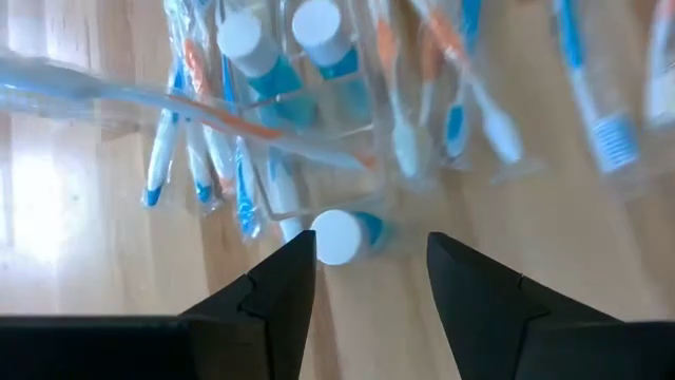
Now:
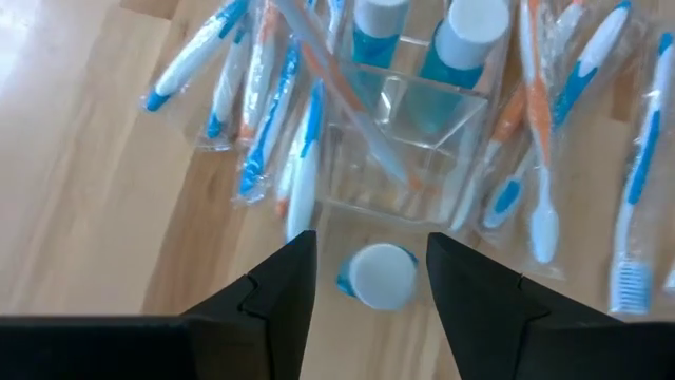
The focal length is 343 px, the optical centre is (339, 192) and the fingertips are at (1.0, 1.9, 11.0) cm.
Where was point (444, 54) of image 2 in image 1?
[318, 60]
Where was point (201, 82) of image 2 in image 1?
[178, 164]
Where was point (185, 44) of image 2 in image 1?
[153, 142]
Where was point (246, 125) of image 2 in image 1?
[222, 178]
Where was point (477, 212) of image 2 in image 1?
[437, 149]
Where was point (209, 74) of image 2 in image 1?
[180, 154]
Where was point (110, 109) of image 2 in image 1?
[128, 219]
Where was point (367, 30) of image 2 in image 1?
[253, 73]
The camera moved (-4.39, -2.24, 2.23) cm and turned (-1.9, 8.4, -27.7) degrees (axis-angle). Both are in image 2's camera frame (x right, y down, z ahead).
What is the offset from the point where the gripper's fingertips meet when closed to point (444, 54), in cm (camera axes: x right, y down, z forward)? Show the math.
Match in image 1: (318, 60)
Lens distortion: small
Without the rotation = (318, 60) rotated by (1.9, -8.4, 27.7) degrees = (337, 40)
Disparity in x = 337 - 444 = -107 px
Pixels from centre = 337 - 339 = -2 px
Depth = (focal length * move right - pixels from centre * move ahead) / disparity = (343 * (-4.39) - (-2) * 2.23) / (-107) = (-1505.77 - (-4.46)) / (-107) = -1501.31 / (-107) = 14.0 cm
Right of the camera = (x - centre x) * depth / focal length = (444 - 339) * 14.0 / 343 = 4.3 cm
Down from the camera = (y - centre y) * depth / focal length = (54 - 192) * 14.0 / 343 = -5.6 cm
From the fingertips = (right, down, depth) - fingertips = (4.3, -5.6, 14.0) - (1.0, 1.9, 11.0) = (3.3, -7.5, 3.0) cm
Between the fingers? no
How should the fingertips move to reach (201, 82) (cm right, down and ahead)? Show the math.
Match in image 1: (178, 164)
Lens distortion: small
Without the rotation = (178, 164) rotated by (1.9, -8.4, 27.7) degrees = (151, 60)
Disparity in x = 151 - 201 = -50 px
Pixels from centre = 151 - 339 = -188 px
Depth = (focal length * move right - pixels from centre * move ahead) / disparity = (343 * (-4.39) - (-188) * 2.23) / (-50) = (-1505.77 - (-419.24)) / (-50) = -1086.53 / (-50) = 21.7 cm
Right of the camera = (x - centre x) * depth / focal length = (201 - 339) * 21.7 / 343 = -8.7 cm
Down from the camera = (y - centre y) * depth / focal length = (82 - 192) * 21.7 / 343 = -7.0 cm
From the fingertips = (right, down, depth) - fingertips = (-8.7, -7.0, 21.7) - (1.0, 1.9, 11.0) = (-9.7, -8.9, 10.7) cm
Between the fingers? no
